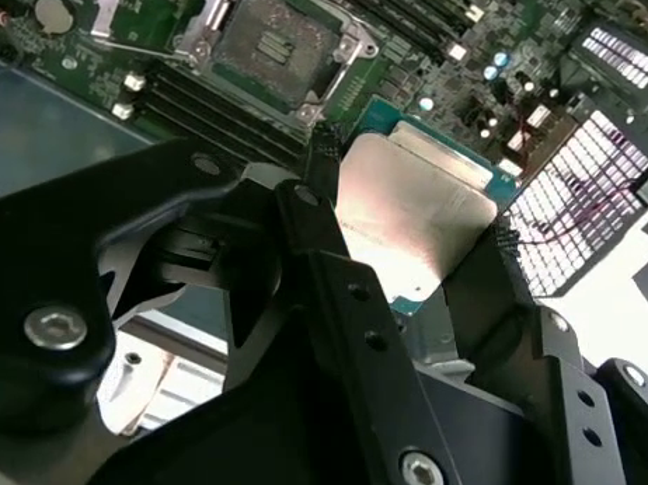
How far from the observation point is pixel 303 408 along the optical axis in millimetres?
74

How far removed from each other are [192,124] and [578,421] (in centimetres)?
31.1

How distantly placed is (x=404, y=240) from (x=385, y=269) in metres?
0.011

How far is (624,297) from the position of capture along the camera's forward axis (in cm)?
42.9

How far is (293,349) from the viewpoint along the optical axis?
8.4 centimetres

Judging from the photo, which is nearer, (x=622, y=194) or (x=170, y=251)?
(x=170, y=251)

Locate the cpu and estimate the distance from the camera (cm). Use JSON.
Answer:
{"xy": [410, 209], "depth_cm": 14.2}

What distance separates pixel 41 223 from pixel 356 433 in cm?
5.1

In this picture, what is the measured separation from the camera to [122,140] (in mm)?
342

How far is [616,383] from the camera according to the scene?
103 mm

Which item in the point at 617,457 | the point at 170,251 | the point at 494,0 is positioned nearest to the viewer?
the point at 617,457

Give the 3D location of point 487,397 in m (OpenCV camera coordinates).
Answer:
(0.027, 0.025, 0.089)

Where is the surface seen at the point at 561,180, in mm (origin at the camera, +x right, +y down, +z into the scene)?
(127, -33, 289)

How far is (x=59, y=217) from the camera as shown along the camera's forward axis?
0.264 ft

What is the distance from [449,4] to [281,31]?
0.095m

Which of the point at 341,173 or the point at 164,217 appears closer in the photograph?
the point at 164,217

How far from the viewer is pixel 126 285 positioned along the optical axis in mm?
100

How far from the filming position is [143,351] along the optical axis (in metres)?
0.452
